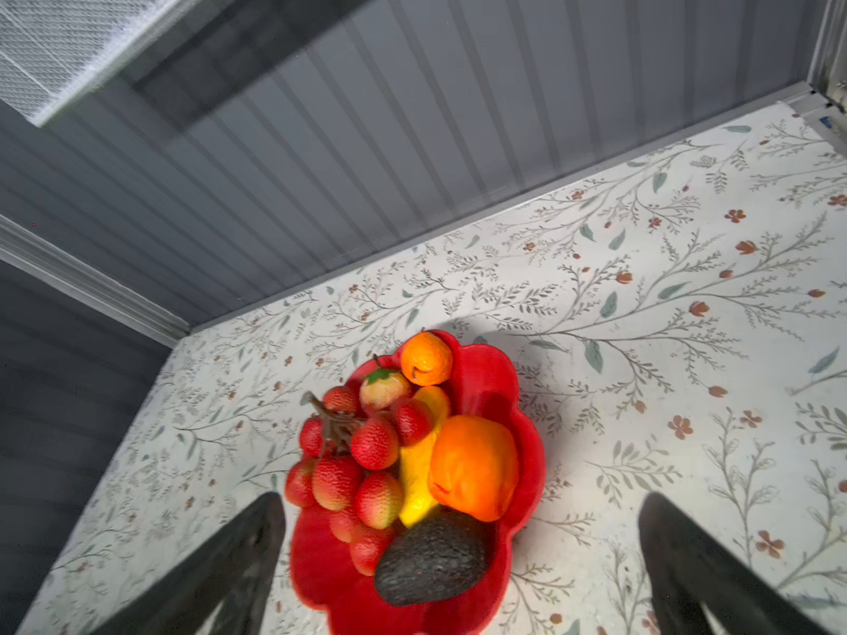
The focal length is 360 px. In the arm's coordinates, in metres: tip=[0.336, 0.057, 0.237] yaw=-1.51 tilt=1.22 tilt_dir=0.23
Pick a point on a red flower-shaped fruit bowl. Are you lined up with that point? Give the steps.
Red flower-shaped fruit bowl: at (487, 379)
Where the gripper would land, going straight down: (597, 588)
Error right in the picture ≈ -0.061 m
Error up in the picture ≈ 0.155 m
Picture right, in the arm's axes = (cos(yaw), sin(yaw)) = (cos(-1.51), sin(-1.51)) = (0.061, -0.998)
Picture up, in the arm's axes = (-sin(yaw), cos(yaw)) = (0.998, 0.061)
Move = error right × picture right + error up × picture up = -0.061 × (0.061, -0.998) + 0.155 × (0.998, 0.061) = (0.151, 0.070) m
New position = tip + move = (0.336, 0.057) + (0.151, 0.070) = (0.487, 0.127) m
Length of the move = √(0.151² + 0.070²) = 0.166 m
Lined up (within 0.02 m)? 0.166 ≥ 0.02, so no
